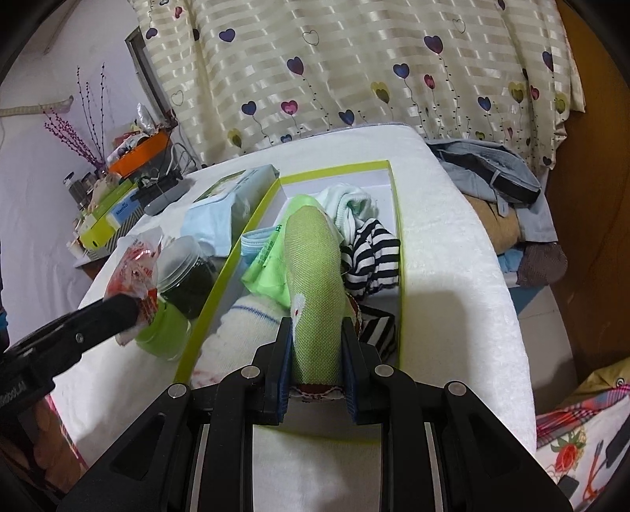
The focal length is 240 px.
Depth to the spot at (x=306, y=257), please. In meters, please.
approx. 0.124 meters
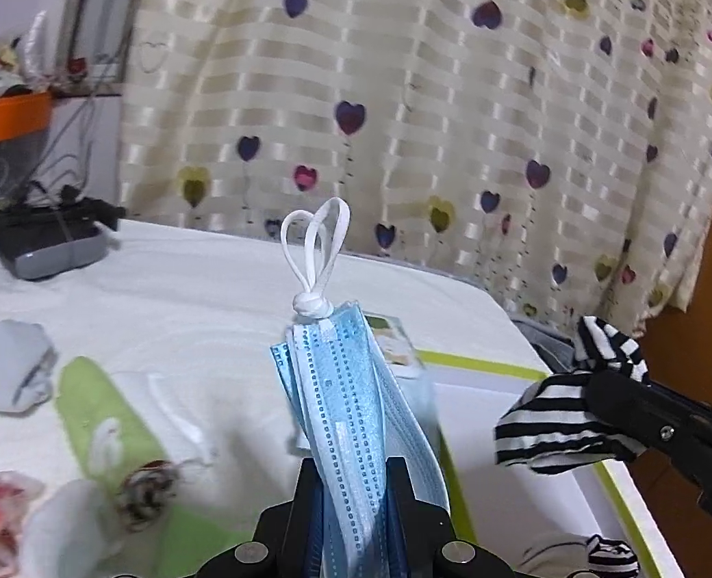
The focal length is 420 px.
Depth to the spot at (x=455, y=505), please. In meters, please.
approx. 0.232 meters
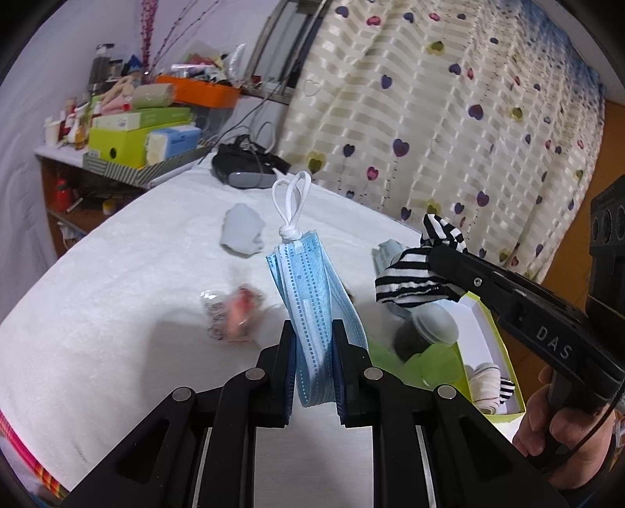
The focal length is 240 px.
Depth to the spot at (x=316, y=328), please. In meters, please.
approx. 0.104 meters
